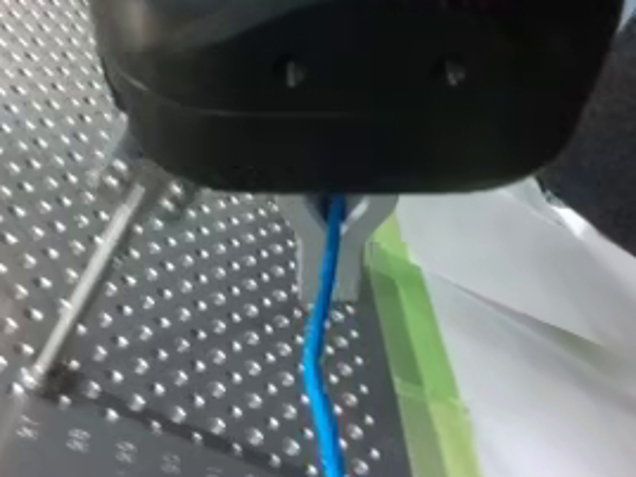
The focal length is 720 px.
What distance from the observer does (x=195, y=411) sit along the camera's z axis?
326 millimetres

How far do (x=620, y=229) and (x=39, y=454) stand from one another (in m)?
0.728

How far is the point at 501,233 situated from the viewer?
27.00 inches

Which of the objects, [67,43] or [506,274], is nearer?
[67,43]

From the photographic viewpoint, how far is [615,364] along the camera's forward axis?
2.014 feet

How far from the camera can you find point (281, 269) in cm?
43.7

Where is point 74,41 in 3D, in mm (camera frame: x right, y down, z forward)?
(-166, -134, 485)

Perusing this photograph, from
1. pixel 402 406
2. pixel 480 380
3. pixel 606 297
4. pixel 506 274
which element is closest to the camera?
pixel 402 406

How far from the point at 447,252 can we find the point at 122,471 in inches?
13.95

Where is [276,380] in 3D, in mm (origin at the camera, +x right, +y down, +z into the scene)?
(-21, 73, 369)

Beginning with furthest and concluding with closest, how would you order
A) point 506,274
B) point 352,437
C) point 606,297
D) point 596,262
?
1. point 596,262
2. point 606,297
3. point 506,274
4. point 352,437

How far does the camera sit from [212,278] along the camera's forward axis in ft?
1.296

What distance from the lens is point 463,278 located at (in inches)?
22.03

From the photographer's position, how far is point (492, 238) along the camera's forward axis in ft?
2.157

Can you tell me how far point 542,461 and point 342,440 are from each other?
0.153 m

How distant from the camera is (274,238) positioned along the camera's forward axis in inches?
17.86

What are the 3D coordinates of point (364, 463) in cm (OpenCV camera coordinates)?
(2.3, 11.3, 36.3)

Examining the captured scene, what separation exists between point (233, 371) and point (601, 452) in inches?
11.21

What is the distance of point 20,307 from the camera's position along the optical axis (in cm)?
31.1

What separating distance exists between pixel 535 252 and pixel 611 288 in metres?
0.100

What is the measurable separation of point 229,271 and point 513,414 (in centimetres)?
20.8

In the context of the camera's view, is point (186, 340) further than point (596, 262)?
No

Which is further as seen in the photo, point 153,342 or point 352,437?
point 352,437
